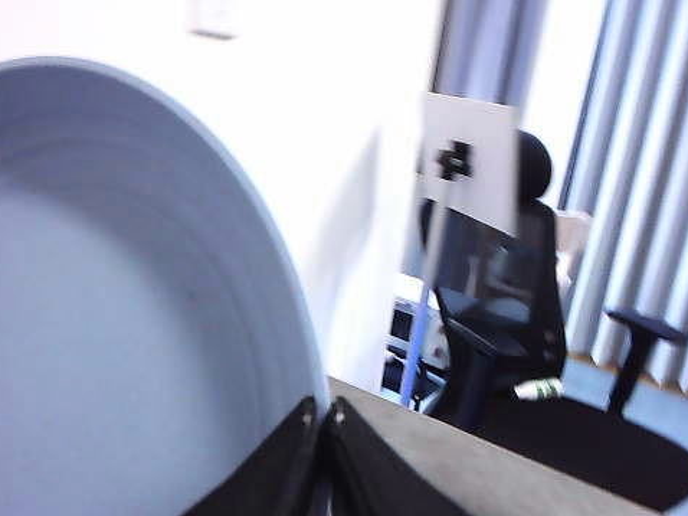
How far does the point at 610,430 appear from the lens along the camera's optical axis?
1.673 m

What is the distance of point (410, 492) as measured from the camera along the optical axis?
9.0cm

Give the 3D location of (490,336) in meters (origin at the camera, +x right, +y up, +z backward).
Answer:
(0.321, -0.173, -1.444)

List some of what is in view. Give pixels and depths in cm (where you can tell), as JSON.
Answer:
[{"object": "blue plate", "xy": [41, 346], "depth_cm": 17.5}, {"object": "office chair", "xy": [528, 359]}]

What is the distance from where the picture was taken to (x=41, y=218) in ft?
0.582

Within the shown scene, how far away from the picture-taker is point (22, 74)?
168 millimetres

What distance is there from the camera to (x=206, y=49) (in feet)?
2.848

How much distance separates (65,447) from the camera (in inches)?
6.78

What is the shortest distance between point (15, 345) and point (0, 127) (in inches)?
2.32

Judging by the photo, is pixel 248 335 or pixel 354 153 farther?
pixel 354 153

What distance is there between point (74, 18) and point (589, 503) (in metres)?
0.798

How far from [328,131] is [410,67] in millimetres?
369

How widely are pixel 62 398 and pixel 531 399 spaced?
1.742m

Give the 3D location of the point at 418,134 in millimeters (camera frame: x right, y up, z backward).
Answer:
(180, 299, -1611)

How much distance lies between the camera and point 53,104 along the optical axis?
171 mm

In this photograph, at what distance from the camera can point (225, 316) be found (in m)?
0.164

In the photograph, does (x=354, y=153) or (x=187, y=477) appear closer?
(x=187, y=477)

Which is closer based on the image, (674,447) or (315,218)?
(315,218)
